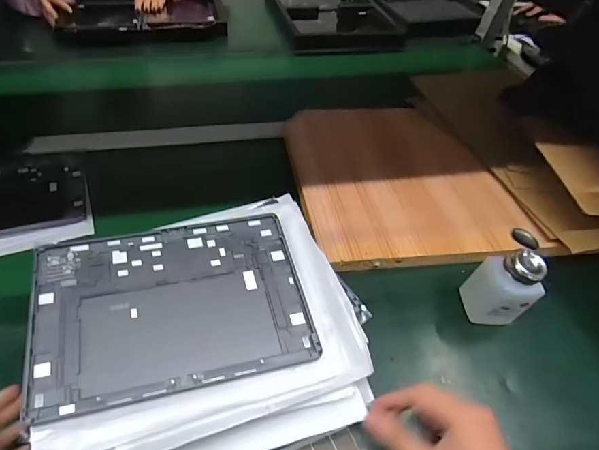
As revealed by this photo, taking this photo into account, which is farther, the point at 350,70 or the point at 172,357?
the point at 350,70

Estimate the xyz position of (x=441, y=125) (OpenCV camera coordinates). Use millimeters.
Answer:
(270, -191, 780)

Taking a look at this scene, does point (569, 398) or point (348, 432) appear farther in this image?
point (569, 398)

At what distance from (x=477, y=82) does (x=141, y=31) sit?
0.930 m

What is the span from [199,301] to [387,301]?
27.5 centimetres

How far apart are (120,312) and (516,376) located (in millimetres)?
452

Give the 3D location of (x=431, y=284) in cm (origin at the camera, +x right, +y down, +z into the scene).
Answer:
(17.8, 8.3, 55.1)

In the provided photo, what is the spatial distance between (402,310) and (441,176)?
0.260 m

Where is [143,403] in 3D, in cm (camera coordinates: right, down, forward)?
(-12.8, 14.7, 30.0)

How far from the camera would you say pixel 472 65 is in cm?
115.6

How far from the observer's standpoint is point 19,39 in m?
0.980

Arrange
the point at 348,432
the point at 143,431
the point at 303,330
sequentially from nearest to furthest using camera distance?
the point at 143,431 → the point at 303,330 → the point at 348,432

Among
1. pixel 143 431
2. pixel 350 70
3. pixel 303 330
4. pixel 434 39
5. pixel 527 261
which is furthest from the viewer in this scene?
pixel 350 70

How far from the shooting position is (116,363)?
1.045ft

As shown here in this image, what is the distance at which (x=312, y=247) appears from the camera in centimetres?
42.7

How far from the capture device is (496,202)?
641mm

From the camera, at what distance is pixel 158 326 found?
13.63 inches

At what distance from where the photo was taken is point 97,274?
0.359m

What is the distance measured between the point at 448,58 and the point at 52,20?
107.7 cm

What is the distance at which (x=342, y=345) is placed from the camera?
0.367 meters

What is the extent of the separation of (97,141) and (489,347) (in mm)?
705

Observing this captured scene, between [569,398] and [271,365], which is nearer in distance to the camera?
[271,365]

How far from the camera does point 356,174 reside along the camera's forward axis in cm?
65.2
